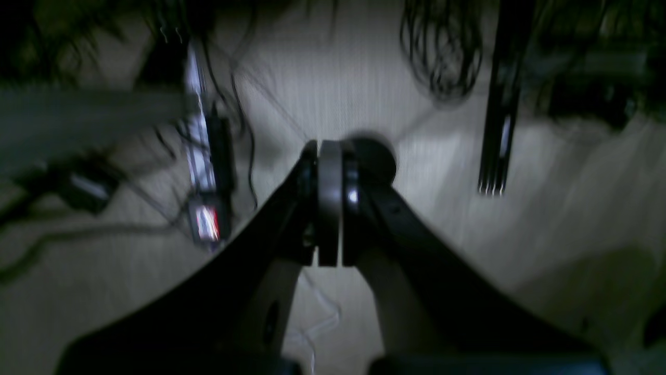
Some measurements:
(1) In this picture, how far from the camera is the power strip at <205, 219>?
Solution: 790 mm
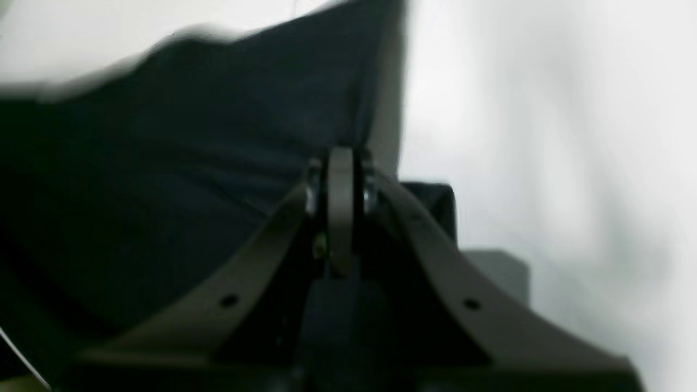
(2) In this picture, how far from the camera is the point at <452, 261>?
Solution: 68 mm
